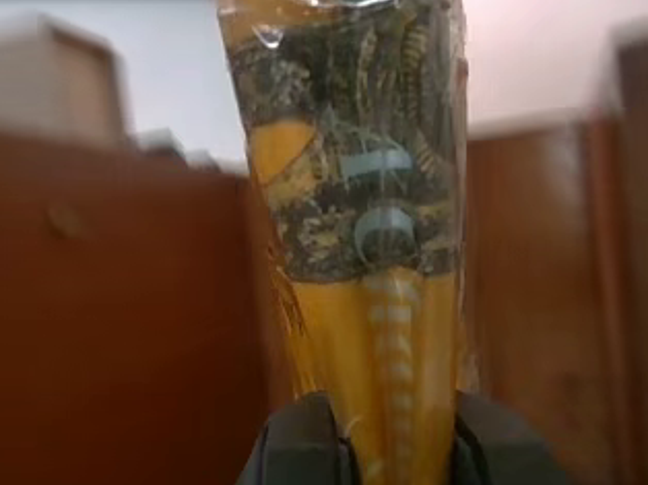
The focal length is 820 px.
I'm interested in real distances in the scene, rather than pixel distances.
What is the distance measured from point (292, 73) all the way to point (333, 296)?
0.022 metres

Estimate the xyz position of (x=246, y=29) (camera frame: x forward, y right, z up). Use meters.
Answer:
(0.083, -0.008, 0.021)

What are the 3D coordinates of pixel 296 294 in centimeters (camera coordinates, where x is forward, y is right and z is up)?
(8.2, -0.3, -0.5)

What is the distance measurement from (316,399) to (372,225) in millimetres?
20

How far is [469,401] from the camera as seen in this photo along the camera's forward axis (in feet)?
0.278

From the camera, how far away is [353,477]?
0.258 ft

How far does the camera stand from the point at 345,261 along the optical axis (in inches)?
3.09

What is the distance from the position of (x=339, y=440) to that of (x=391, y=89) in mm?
34

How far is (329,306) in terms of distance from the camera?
8.0 cm

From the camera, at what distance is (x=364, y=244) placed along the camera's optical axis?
0.255 ft

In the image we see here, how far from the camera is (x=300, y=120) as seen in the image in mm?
81

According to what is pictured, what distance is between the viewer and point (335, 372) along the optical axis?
0.080 m

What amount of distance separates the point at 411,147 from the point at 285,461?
0.032m

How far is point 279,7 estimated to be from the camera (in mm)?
81

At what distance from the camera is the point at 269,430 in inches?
3.17

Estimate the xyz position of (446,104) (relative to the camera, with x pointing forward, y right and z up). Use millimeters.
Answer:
(81, 12, 13)
